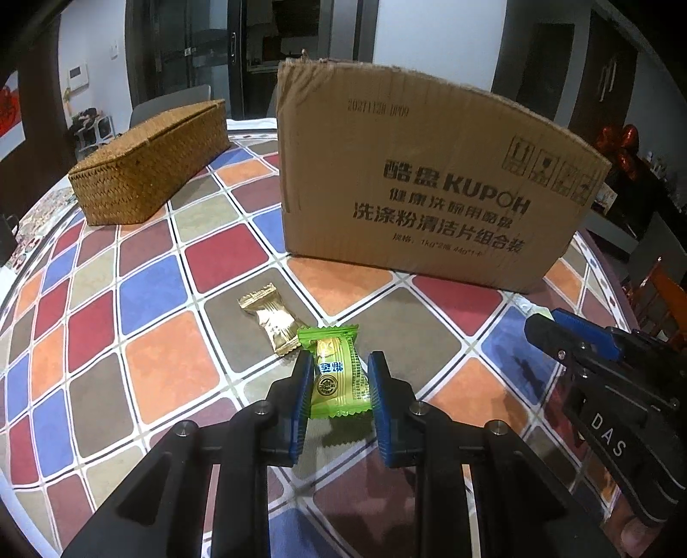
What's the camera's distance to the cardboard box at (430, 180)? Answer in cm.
~14.4cm
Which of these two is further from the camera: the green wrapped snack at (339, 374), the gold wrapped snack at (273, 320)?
The gold wrapped snack
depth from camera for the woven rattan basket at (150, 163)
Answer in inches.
~8.8in
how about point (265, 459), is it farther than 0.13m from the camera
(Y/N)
N
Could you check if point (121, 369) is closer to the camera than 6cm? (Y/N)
N
